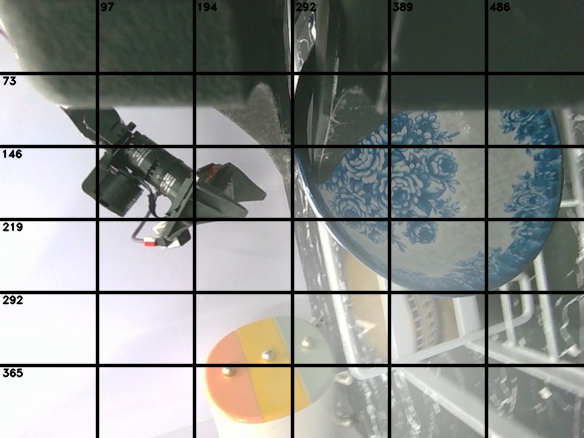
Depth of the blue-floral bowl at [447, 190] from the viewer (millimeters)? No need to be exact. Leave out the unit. 166
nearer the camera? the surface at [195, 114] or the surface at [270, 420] surface at [270, 420]
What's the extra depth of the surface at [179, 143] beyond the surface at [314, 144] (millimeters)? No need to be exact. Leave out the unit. 716
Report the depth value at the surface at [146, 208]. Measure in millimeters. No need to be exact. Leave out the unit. 798
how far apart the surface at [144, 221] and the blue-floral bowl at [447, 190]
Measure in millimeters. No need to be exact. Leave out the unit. 741
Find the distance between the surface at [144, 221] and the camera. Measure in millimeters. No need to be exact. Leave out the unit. 784
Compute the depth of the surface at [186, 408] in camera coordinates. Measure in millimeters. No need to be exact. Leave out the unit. 812
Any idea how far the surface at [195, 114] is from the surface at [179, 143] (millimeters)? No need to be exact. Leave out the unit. 77
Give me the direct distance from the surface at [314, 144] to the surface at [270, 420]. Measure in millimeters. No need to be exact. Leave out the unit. 565
